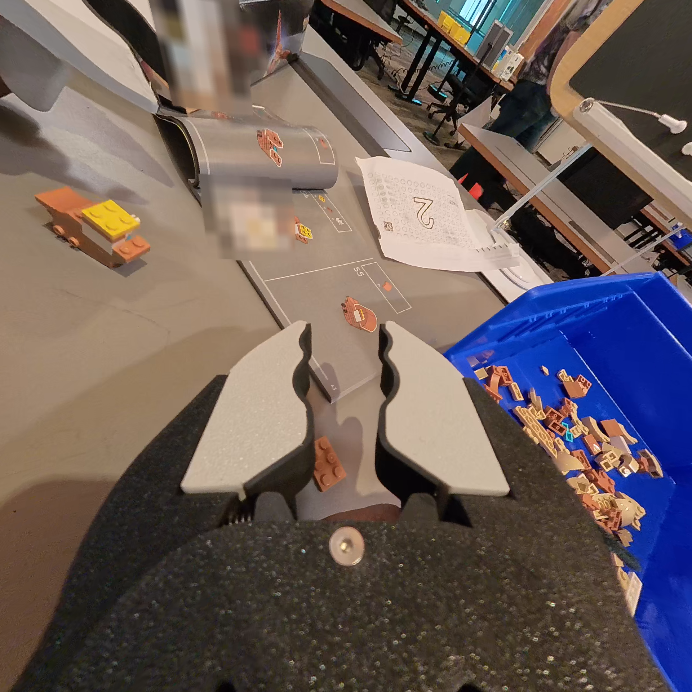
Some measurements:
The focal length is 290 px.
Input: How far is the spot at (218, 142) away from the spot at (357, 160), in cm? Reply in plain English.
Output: From the spot at (218, 142) to the spot at (357, 160) it is 17.4 centimetres.
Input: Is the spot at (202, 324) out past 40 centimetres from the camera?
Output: no
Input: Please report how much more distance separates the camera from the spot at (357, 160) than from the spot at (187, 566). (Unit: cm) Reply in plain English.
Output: The extra depth of the spot at (357, 160) over the spot at (187, 566) is 28.1 centimetres.
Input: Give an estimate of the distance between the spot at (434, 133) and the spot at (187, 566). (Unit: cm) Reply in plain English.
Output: The spot at (434, 133) and the spot at (187, 566) sit about 448.7 centimetres from each other.
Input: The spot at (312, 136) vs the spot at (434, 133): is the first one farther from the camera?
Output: no
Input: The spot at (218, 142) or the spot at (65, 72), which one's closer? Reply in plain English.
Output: Comparing the spot at (65, 72) and the spot at (218, 142), the smaller distance from the camera belongs to the spot at (65, 72).
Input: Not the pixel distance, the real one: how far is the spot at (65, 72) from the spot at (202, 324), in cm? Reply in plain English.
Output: Measured in 3D, the distance from the spot at (65, 72) to the spot at (202, 324) is 12.6 centimetres.
